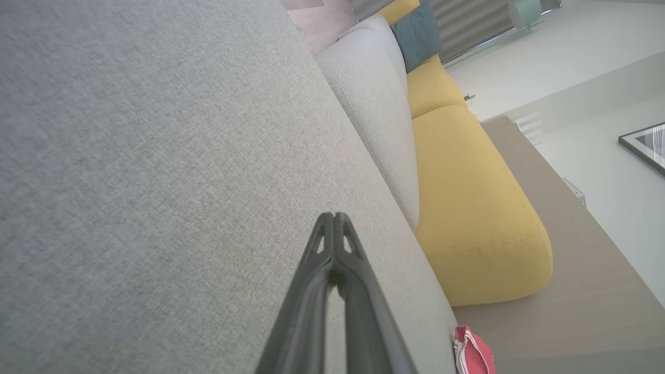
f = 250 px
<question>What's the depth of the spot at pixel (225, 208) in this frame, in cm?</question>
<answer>16 cm</answer>
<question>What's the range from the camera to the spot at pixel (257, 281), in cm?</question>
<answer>17 cm</answer>
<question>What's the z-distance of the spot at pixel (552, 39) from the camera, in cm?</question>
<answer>221 cm</answer>
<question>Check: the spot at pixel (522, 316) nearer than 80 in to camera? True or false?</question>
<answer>true</answer>
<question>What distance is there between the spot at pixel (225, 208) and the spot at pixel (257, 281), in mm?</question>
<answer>52 mm</answer>
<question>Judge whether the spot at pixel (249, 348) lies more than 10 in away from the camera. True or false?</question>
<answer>false</answer>
